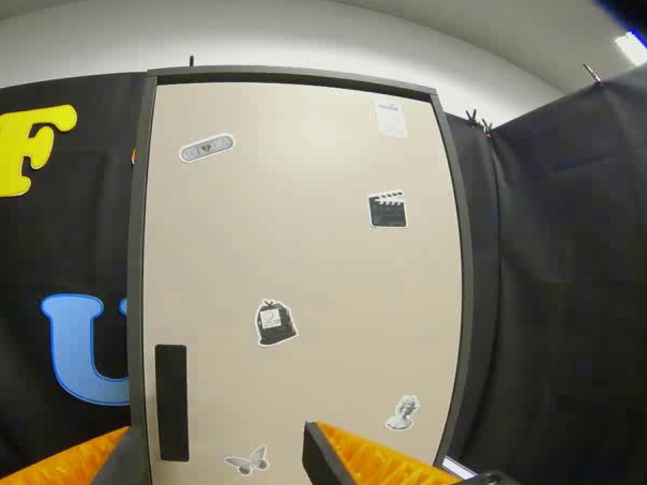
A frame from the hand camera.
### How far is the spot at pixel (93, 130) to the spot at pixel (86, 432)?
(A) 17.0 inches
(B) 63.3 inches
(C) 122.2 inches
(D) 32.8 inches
(D) 32.8 inches

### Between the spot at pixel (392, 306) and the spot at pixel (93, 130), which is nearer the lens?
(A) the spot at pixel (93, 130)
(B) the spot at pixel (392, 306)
(B) the spot at pixel (392, 306)

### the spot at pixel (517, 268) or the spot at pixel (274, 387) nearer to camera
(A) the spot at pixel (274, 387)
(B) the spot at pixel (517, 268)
(A) the spot at pixel (274, 387)

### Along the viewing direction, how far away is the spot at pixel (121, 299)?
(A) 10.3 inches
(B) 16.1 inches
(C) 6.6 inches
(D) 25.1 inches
(D) 25.1 inches

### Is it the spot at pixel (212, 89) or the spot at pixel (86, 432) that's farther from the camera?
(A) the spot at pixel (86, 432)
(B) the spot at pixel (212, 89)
(A) the spot at pixel (86, 432)

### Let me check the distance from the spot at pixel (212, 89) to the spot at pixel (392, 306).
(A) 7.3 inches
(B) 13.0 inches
(B) 13.0 inches

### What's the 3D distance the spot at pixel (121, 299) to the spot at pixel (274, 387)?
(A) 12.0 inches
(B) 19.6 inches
(B) 19.6 inches

